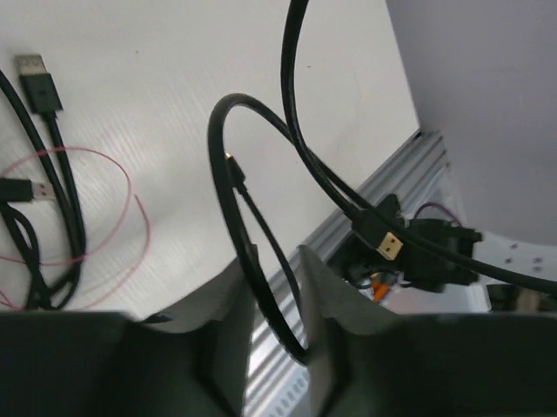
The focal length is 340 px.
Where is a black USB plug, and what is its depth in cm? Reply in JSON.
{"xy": [37, 82], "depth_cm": 24.1}
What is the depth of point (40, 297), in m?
0.245
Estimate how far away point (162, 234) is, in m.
0.313
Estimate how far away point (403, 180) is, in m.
0.587
